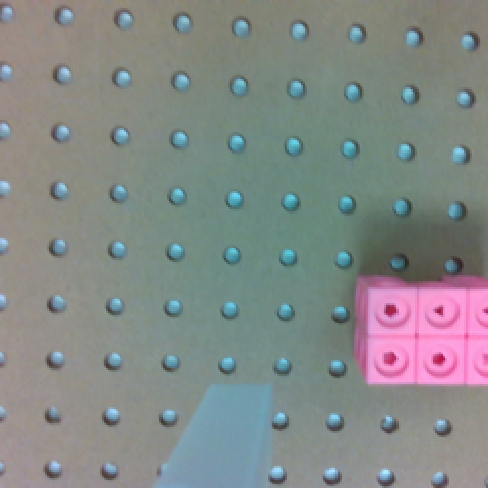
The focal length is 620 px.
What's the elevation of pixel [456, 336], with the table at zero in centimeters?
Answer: Relative to the table, the height of pixel [456, 336] is 3.9 cm.
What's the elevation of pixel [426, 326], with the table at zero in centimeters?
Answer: Pixel [426, 326] is 4.0 cm above the table.
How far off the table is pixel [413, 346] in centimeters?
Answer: Measured up from the table, pixel [413, 346] is at 3.9 cm.
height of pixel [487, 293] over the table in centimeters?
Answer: Pixel [487, 293] is 3.9 cm above the table.
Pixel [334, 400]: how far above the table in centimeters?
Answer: Pixel [334, 400] is 0.0 cm above the table.
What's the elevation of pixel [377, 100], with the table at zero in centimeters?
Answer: Pixel [377, 100] is 0.0 cm above the table.
